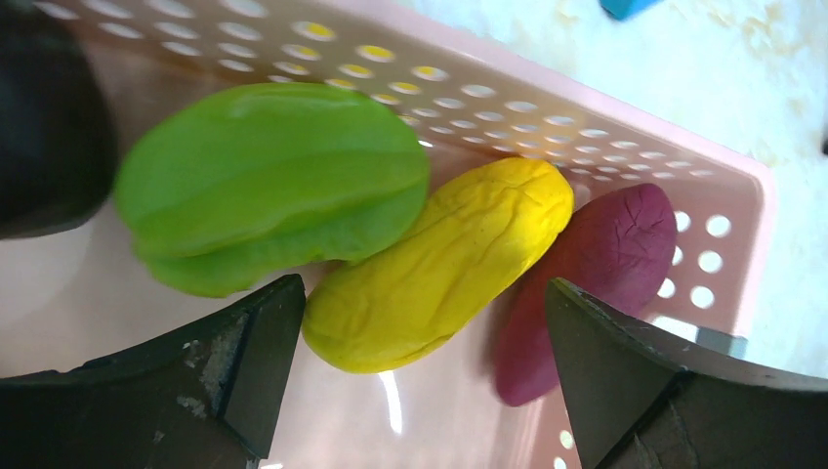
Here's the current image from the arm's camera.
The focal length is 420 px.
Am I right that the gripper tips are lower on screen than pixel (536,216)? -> yes
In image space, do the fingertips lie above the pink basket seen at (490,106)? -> no
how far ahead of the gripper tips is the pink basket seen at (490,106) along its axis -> 2.8 cm
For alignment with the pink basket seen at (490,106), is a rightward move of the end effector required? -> yes
